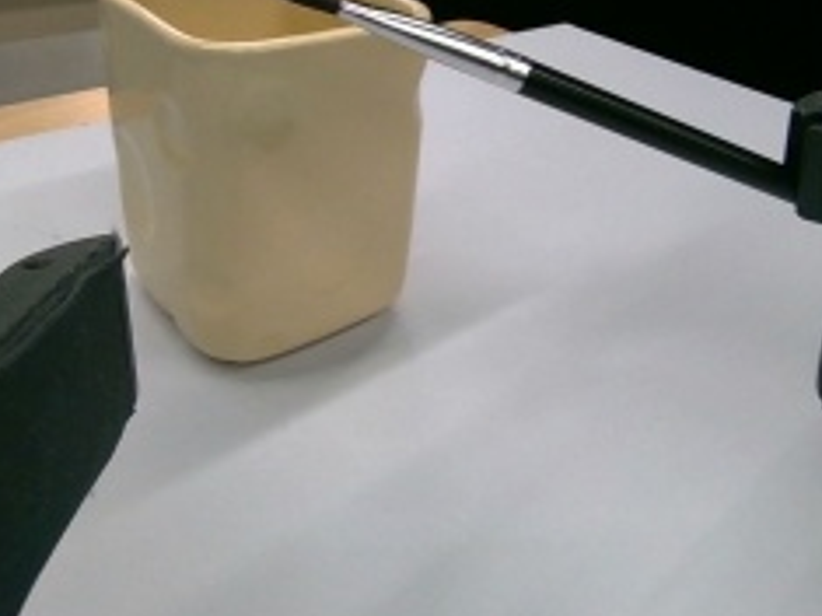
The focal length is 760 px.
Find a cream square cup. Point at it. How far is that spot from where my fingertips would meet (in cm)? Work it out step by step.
Where the fingertips would meet: pixel (458, 271), depth ≈ 11.4 cm
Cream square cup: pixel (264, 110), depth ≈ 19.9 cm
Ahead = object depth - fingertip depth = 19.9 - 11.4 = 8.5 cm
Right of the fingertips ≈ -4.3 cm
Down from the fingertips ≈ -3.6 cm
Total distance = sqrt(ahead^2 + right^2 + down^2) = sqrt(8.5^2 + (-4.3)^2 + (-3.6)^2) = 10.2 cm
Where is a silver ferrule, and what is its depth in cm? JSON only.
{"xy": [438, 43], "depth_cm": 15.4}
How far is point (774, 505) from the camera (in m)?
0.214
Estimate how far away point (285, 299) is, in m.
0.235
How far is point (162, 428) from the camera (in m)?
0.223
